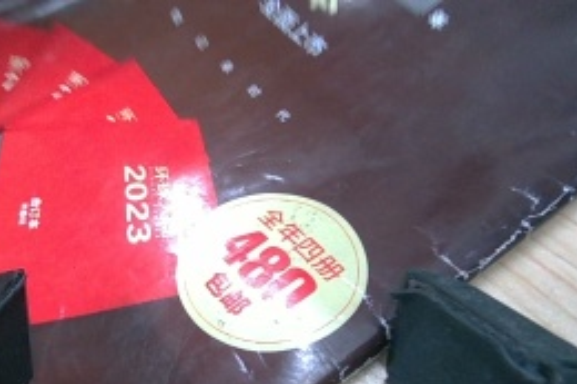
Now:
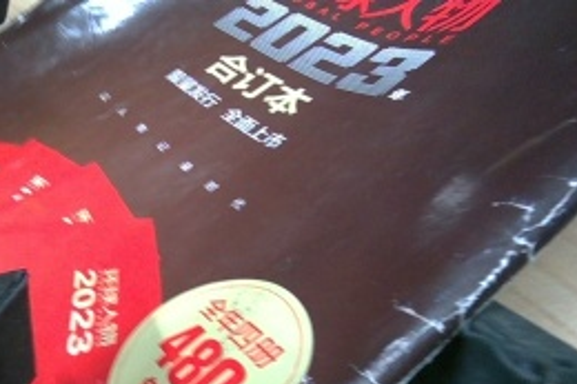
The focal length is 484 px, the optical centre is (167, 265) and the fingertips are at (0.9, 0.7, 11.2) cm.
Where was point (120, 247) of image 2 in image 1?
[168, 147]
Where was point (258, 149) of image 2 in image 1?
[299, 54]
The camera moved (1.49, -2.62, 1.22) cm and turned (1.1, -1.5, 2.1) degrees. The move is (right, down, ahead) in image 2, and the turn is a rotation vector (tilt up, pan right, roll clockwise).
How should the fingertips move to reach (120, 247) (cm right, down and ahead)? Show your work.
Match in image 1: (168, 147)
Lens distortion: small
Corrected for the turn = (168, 147) rotated by (-1.1, 1.5, -2.1) degrees = (177, 157)
Disparity in y = 157 - 247 = -90 px
Pixels from centre = 157 - 265 = -108 px
Depth = (focal length × move down - pixels from centre × move ahead) / disparity = (484 × (-2.62) - (-108) × 1.22) / (-90) = (-1268.08 - (-131.76)) / (-90) = -1136.32 / (-90) = 12.6 cm
Right of the camera = (x - centre x) × depth / focal length = (120 - 167) × 12.6 / 484 = -1.2 cm
Down from the camera = (y - centre y) × depth / focal length = (247 - 265) × 12.6 / 484 = -0.5 cm
From the fingertips = (right, down, depth) - fingertips = (-1.2, -0.5, 12.6) - (0.9, 0.7, 11.2) = (-2.1, -1.2, 1.4) cm
If I closed now, would that point be between the fingertips? no
